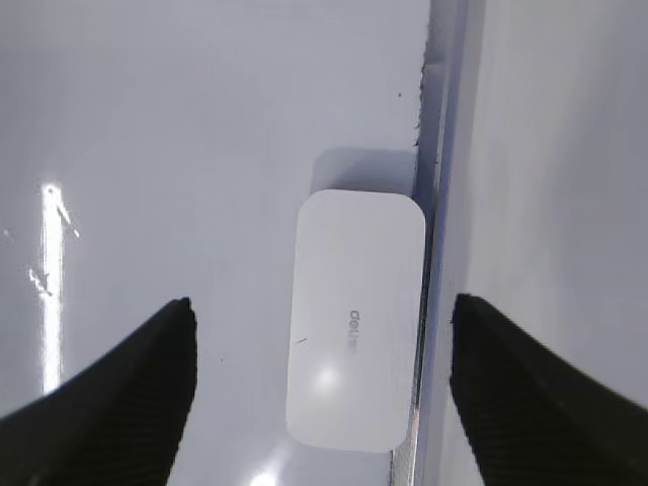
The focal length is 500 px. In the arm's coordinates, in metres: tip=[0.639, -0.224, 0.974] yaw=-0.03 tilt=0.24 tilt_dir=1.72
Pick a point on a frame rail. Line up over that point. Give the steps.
Frame rail: at (440, 203)
Going straight down, the gripper lands at: (326, 232)
Offset right in the picture: about 0.058 m
Offset up in the picture: about 0.010 m
Picture right, in the arm's axes = (cos(yaw), sin(yaw)) = (cos(-0.03), sin(-0.03)) = (1.000, -0.030)
Picture up, in the arm's axes = (-sin(yaw), cos(yaw)) = (0.030, 1.000)
Move = offset right * picture right + offset up * picture up = 0.058 * (1.000, -0.030) + 0.010 * (0.030, 1.000) = (0.058, 0.008) m
Target = tip + move = (0.639, -0.224) + (0.058, 0.008) = (0.697, -0.216) m
Distance to move = sqrt(0.058^2 + 0.008^2) = 0.059 m
Lined up before the move (within 0.02 m)? 0.059 >= 0.02, so no
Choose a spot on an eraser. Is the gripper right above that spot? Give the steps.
Eraser: at (354, 315)
Going straight down, the gripper lands at: (326, 232)
Offset right in the picture: about 0.013 m
Offset up in the picture: about -0.040 m
Picture right, in the arm's axes = (cos(yaw), sin(yaw)) = (cos(-0.03), sin(-0.03)) = (1.000, -0.030)
Picture up, in the arm's axes = (-sin(yaw), cos(yaw)) = (0.030, 1.000)
Move = offset right * picture right + offset up * picture up = 0.013 * (1.000, -0.030) + (-0.040) * (0.030, 1.000) = (0.012, -0.040) m
Target = tip + move = (0.639, -0.224) + (0.012, -0.040) = (0.651, -0.264) m
Distance to move = sqrt(0.012^2 + (-0.040)^2) = 0.042 m
Lined up (within 0.02 m)? 0.042 >= 0.02, so no
